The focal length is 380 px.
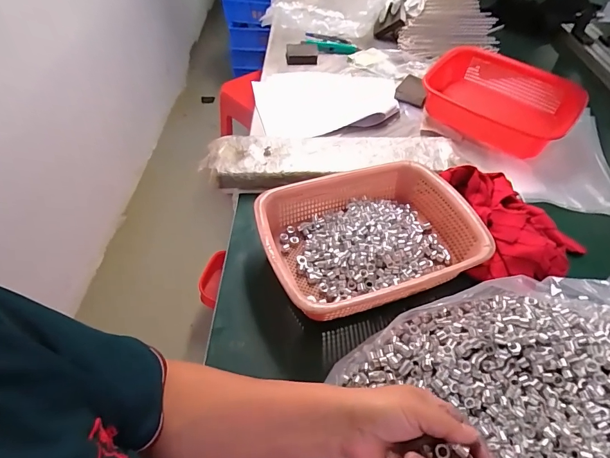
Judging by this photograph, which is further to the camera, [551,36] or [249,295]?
[551,36]

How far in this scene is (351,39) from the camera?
110.8cm

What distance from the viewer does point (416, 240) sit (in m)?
0.572

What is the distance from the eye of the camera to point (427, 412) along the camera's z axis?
1.084 ft

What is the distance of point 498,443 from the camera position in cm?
38.3

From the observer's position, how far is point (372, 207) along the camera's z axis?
59.9 centimetres

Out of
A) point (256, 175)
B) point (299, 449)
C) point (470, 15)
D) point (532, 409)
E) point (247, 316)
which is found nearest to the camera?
point (299, 449)

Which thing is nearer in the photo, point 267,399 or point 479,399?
point 267,399

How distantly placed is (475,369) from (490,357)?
2.2 cm

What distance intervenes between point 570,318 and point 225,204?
4.939ft

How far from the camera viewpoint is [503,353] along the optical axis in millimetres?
433

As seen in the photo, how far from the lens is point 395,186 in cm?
63.1

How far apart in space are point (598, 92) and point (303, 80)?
0.835 metres

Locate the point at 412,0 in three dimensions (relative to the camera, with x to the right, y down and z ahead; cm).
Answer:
(29.2, -62.2, 104.1)

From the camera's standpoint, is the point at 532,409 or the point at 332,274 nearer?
the point at 532,409

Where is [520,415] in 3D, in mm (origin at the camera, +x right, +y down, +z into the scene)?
(223, 194, 397)

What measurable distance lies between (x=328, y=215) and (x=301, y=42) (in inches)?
24.47

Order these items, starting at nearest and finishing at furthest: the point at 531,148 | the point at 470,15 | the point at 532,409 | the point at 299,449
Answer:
1. the point at 299,449
2. the point at 532,409
3. the point at 531,148
4. the point at 470,15

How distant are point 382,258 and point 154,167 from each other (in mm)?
1541

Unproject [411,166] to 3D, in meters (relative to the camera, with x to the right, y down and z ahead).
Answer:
(0.168, -0.099, 0.607)

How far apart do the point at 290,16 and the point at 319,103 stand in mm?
281

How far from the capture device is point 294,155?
0.677 metres

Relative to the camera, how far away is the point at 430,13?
1065mm
